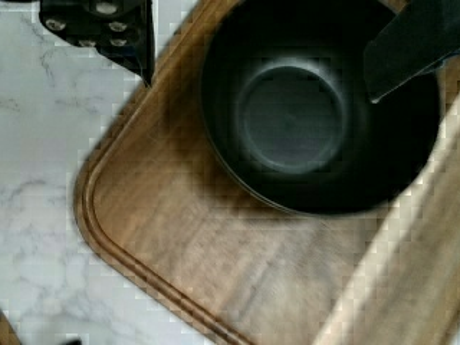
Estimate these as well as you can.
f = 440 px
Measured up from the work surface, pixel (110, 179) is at 1.6 centimeters.
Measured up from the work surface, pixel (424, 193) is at 1.6 centimeters.
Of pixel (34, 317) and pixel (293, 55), pixel (293, 55) is higher.
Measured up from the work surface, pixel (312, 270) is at 1.5 centimeters.
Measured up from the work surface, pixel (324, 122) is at 2.0 centimeters.
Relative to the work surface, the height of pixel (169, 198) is 1.6 centimeters.
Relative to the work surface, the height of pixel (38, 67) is 0.0 centimeters.
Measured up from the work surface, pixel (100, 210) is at 1.6 centimeters.
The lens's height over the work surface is 36.6 centimeters.
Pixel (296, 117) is 2.0 centimeters above the work surface.
